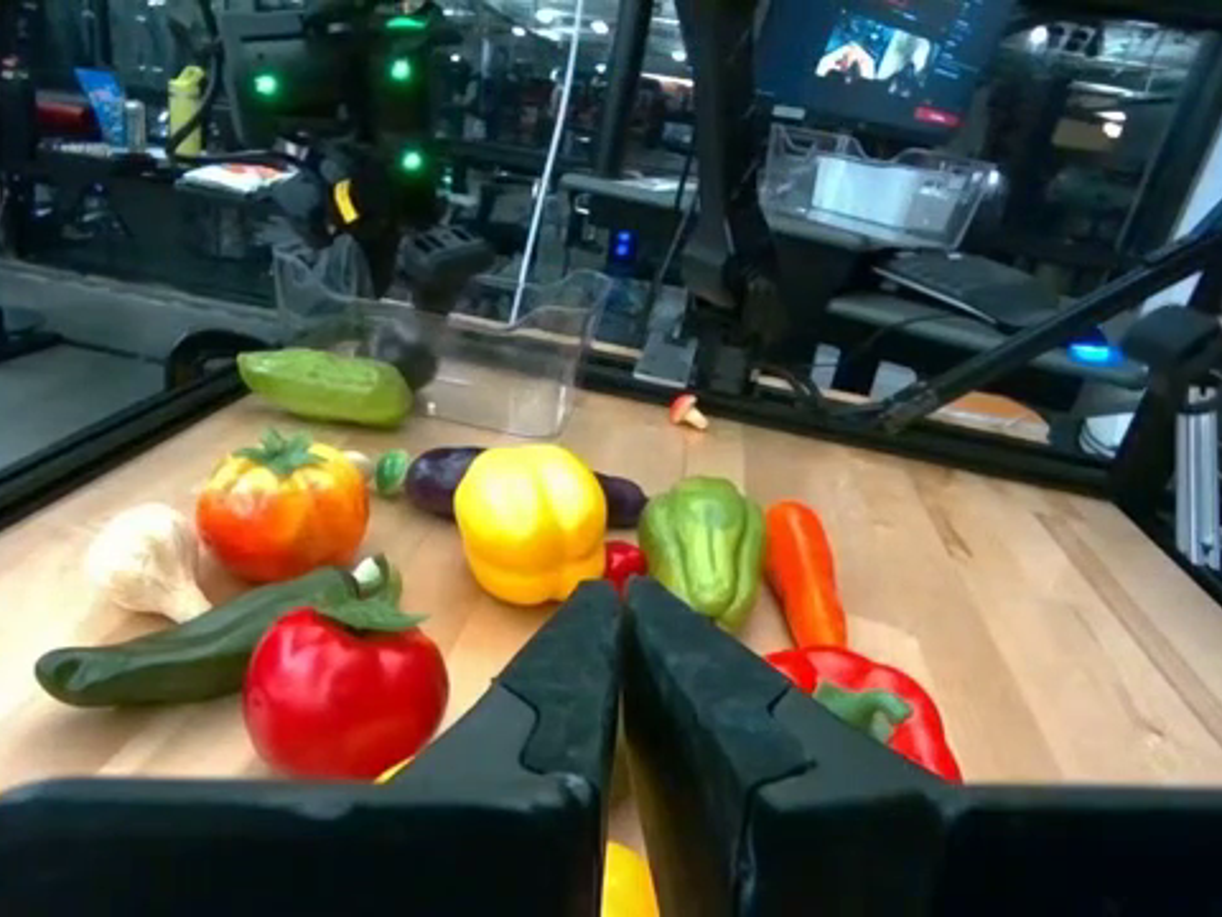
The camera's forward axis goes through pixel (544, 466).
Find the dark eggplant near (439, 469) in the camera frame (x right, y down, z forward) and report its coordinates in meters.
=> (-0.063, 0.002, 0.489)
